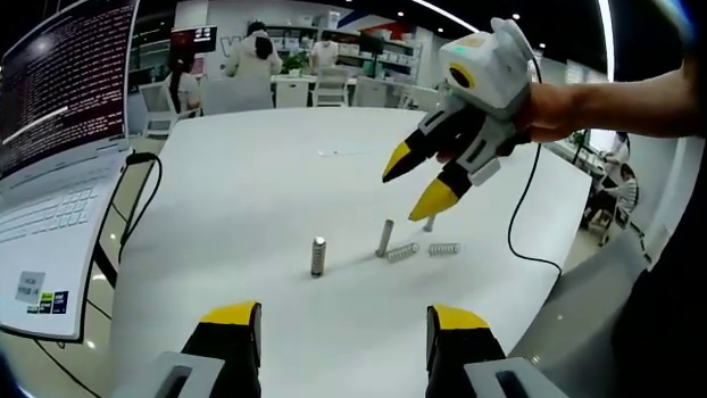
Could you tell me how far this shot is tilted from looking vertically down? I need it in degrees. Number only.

58

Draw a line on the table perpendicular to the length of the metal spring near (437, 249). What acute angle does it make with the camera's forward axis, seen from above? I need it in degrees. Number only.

8

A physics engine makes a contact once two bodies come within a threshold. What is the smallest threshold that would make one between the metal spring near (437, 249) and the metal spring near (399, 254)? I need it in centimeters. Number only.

1.5

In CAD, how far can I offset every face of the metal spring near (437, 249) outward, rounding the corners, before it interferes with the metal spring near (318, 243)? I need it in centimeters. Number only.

16.3

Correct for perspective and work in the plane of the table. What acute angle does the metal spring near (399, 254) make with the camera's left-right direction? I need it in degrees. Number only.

21

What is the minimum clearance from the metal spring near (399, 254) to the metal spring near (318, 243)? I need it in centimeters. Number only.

9.4

